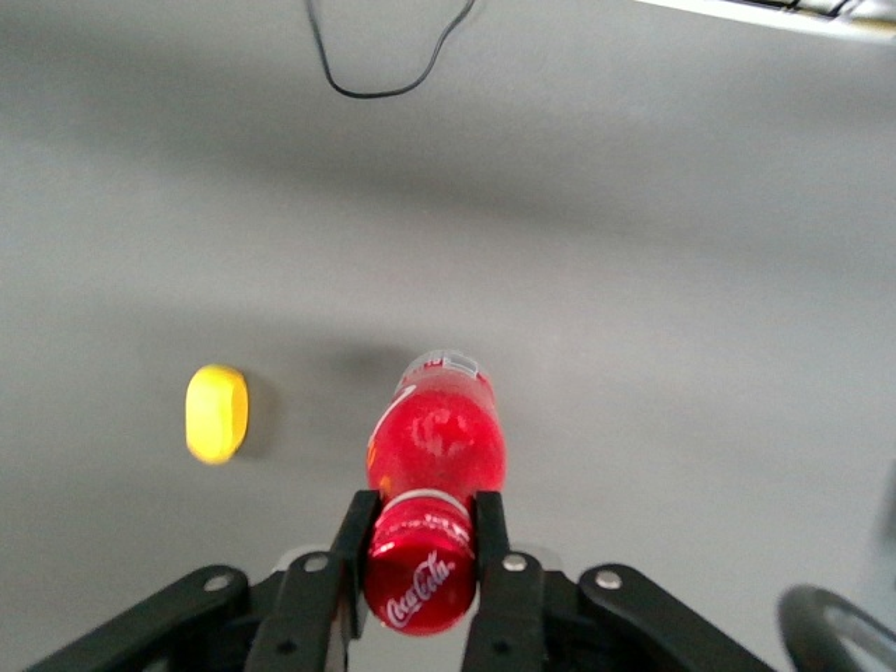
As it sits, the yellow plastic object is 45 millimetres tall.
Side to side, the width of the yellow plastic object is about 50 millimetres.
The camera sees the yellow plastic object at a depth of 439 millimetres.
